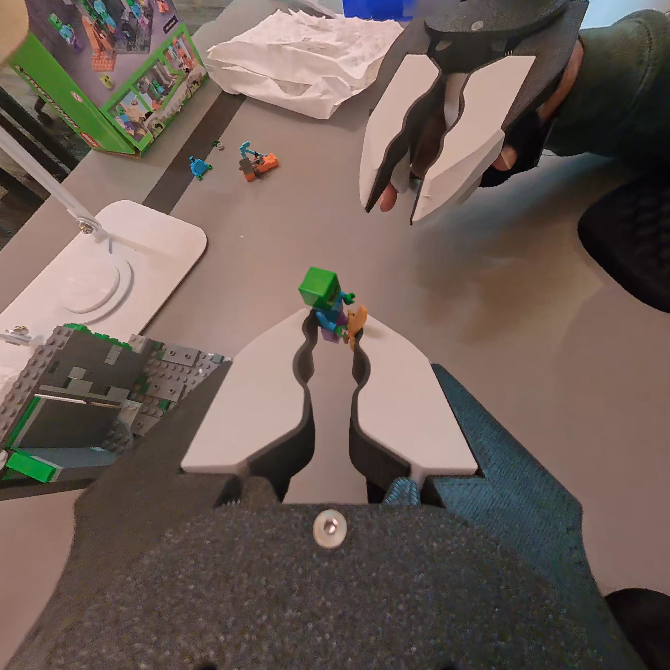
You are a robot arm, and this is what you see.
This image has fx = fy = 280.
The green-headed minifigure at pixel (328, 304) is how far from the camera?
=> 11.6 centimetres.
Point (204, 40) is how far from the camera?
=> 49.0 centimetres.
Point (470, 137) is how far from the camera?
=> 13.9 centimetres.
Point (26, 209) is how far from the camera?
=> 148.6 centimetres.
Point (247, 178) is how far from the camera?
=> 33.6 centimetres.
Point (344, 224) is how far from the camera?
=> 29.8 centimetres.
